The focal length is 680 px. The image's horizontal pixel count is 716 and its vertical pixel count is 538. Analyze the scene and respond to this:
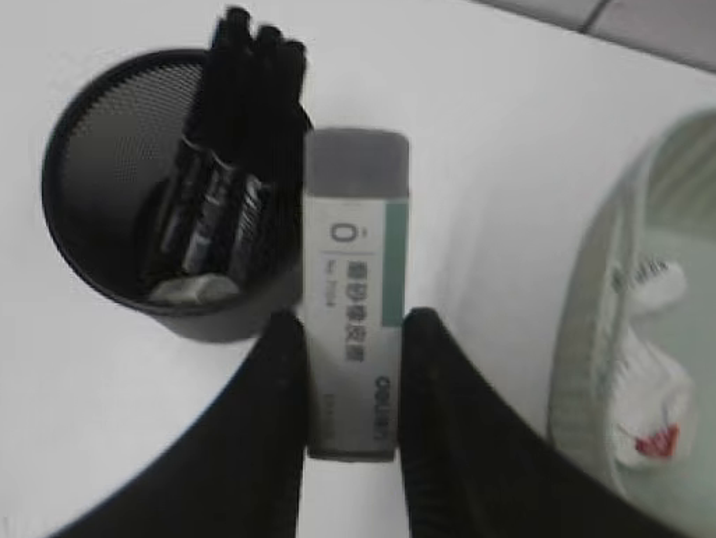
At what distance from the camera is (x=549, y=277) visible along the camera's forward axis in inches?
12.10

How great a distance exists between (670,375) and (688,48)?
0.737ft

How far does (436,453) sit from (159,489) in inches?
1.32

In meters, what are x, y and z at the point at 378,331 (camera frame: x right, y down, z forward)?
(0.003, 0.010, 0.108)

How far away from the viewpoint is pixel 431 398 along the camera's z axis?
9.0 cm

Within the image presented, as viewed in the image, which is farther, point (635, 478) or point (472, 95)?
point (472, 95)

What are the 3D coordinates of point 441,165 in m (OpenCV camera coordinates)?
(0.038, -0.047, 0.311)

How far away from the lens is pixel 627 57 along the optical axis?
0.34 m

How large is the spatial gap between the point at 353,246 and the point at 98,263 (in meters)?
0.14

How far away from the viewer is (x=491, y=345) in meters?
0.30

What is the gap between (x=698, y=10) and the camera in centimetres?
33.5

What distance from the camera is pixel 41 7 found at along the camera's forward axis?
0.31 meters

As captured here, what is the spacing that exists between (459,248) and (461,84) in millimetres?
80

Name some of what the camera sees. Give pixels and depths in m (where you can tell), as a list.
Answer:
- grey-and-white eraser (356, 263): 0.105 m
- black mesh pen holder (95, 180)
- basket (612, 263)
- waste paper (645, 375): 0.215 m

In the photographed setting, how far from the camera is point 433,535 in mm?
90

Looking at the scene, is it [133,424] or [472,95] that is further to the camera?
[472,95]

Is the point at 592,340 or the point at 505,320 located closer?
the point at 592,340

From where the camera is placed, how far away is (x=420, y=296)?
0.30 m
